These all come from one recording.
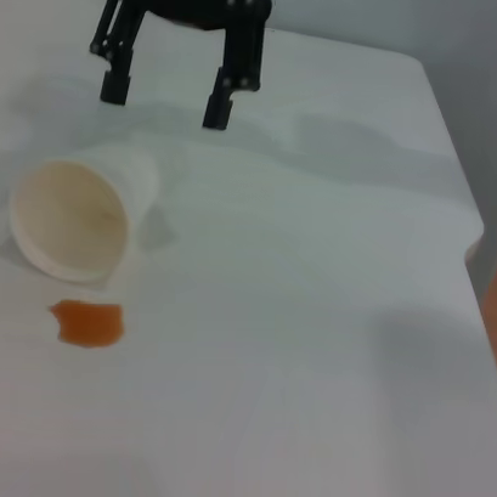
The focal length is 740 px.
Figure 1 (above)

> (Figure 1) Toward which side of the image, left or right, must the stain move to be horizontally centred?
right
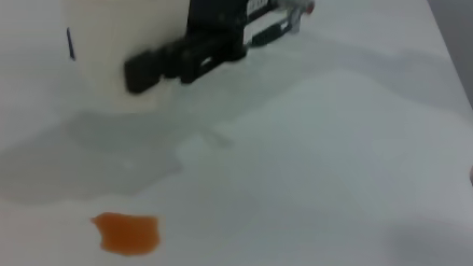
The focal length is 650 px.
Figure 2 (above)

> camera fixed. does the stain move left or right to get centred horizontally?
right
